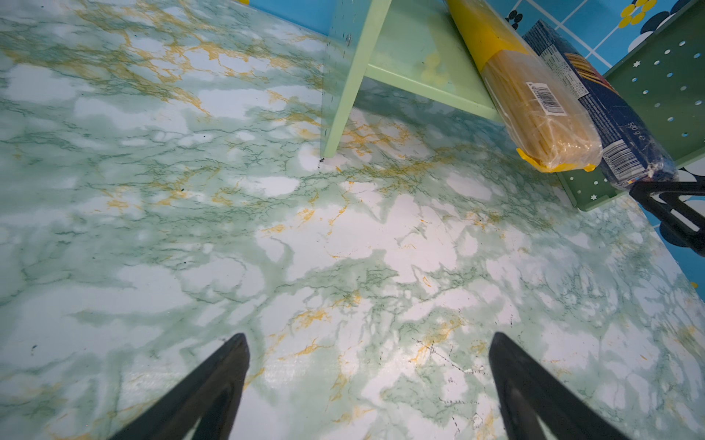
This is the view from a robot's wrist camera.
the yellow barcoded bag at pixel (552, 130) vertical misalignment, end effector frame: Up 4.6 cm
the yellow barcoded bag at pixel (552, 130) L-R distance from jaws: Right 15.6 cm
